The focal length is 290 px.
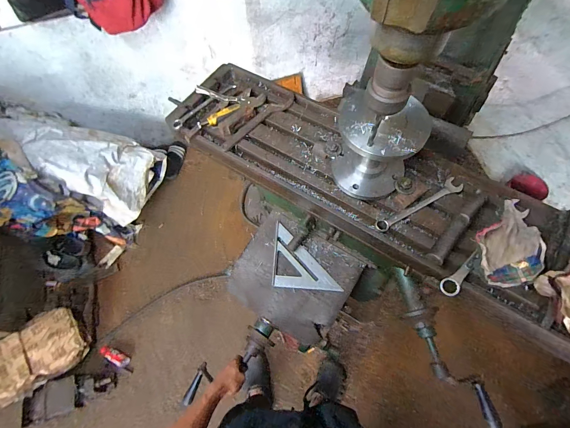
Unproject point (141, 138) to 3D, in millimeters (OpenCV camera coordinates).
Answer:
(-908, -474, 1829)

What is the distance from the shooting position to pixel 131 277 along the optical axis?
160.4 centimetres

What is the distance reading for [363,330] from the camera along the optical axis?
53.66 inches

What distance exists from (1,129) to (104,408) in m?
1.40

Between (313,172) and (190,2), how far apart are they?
1155 mm

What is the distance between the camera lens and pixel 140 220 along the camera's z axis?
167.8 centimetres

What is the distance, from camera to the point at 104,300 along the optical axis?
1516mm

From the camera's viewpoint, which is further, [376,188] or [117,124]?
[117,124]

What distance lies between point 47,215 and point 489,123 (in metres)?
2.28

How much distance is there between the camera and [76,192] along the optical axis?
1.36 m

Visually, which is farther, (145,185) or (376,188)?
(145,185)

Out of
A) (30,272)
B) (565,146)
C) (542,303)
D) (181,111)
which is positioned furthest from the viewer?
(30,272)

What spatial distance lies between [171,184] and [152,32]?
78.7 cm

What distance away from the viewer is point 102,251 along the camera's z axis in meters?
1.59

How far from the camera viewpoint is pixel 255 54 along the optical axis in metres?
1.58

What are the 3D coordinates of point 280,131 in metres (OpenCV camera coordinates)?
(-0.012, -0.213, 0.745)

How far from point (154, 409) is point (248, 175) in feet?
4.18

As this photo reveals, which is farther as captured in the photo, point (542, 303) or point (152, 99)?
point (152, 99)

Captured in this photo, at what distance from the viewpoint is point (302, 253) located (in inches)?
30.28

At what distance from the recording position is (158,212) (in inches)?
67.50

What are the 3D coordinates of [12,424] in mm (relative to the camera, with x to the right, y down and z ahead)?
(-1156, 891, 1229)

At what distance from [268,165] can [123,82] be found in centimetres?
128.5

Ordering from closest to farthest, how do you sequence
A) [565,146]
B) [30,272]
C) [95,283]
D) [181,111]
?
1. [181,111]
2. [565,146]
3. [30,272]
4. [95,283]
